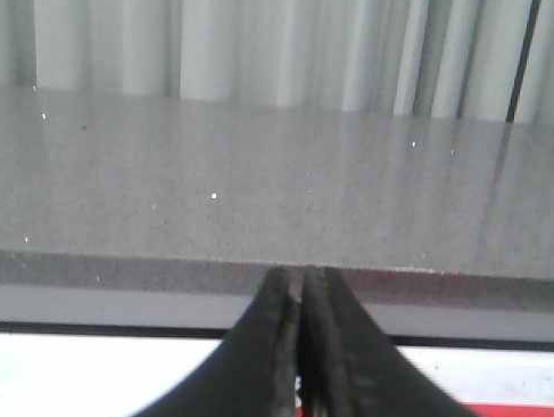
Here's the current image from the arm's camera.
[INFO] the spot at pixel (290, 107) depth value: 108.5 centimeters
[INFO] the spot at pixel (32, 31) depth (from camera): 106.7 centimeters
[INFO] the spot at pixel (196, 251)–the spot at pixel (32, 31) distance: 73.8 centimeters
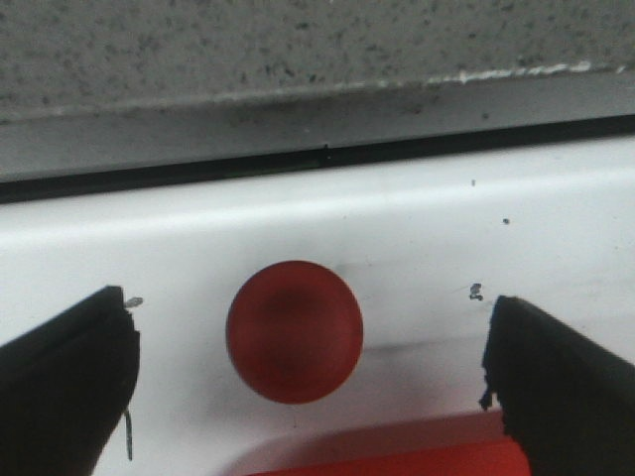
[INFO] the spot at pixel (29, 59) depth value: 13.0 centimeters
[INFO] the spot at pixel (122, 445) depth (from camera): 19.3 centimeters
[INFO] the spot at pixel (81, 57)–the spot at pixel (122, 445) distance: 14.7 centimeters
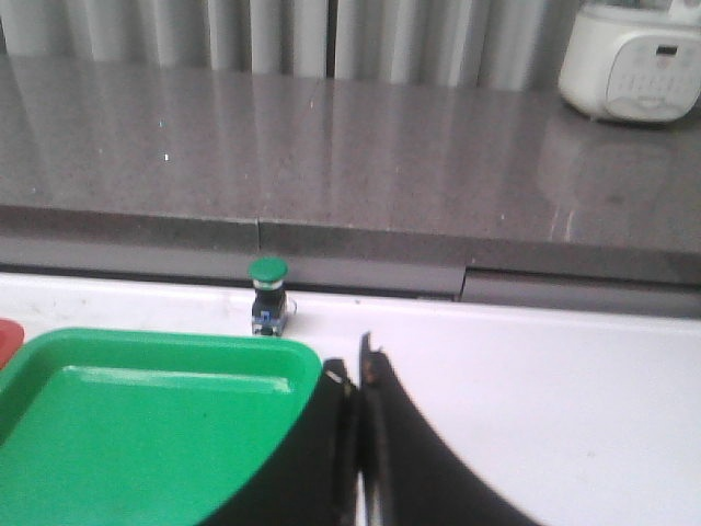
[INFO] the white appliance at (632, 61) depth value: 83.2 centimeters
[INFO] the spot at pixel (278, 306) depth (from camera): 53.1 centimeters
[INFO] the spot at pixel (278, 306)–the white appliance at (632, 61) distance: 68.0 centimeters
